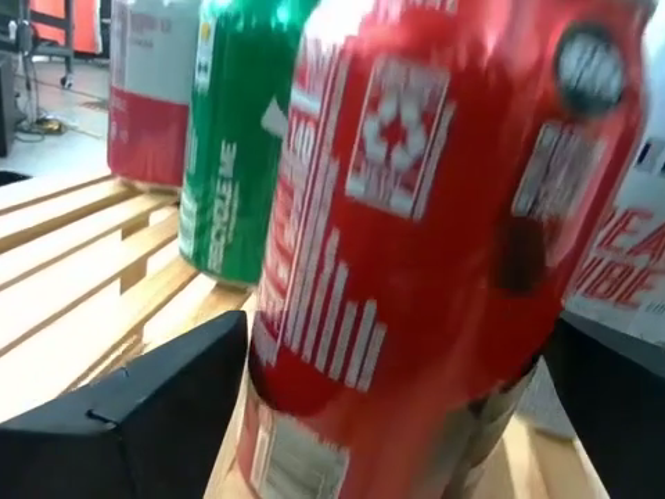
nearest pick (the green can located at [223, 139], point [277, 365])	Point [277, 365].
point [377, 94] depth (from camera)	6.5 centimetres.
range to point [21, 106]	374.9 centimetres.
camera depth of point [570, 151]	6.4 centimetres.
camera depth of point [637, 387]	7.2 centimetres.
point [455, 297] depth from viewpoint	7.0 centimetres.
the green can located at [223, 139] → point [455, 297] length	12.3 centimetres.
